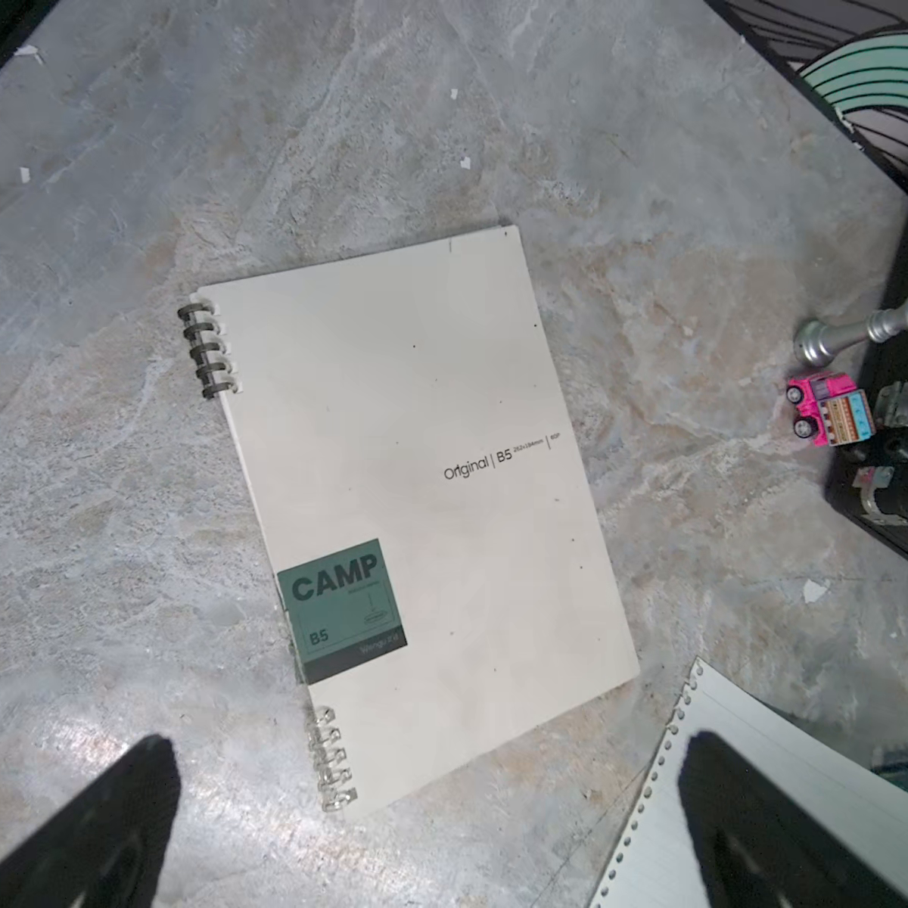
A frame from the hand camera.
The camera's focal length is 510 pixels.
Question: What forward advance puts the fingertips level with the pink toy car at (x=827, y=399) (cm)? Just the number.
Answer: 25.4

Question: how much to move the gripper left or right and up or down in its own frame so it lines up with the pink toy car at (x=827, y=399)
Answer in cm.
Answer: right by 26.3; down by 2.7

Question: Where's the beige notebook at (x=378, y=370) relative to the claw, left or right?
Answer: left

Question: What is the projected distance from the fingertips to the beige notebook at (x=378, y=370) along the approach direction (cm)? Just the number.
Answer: 21.6

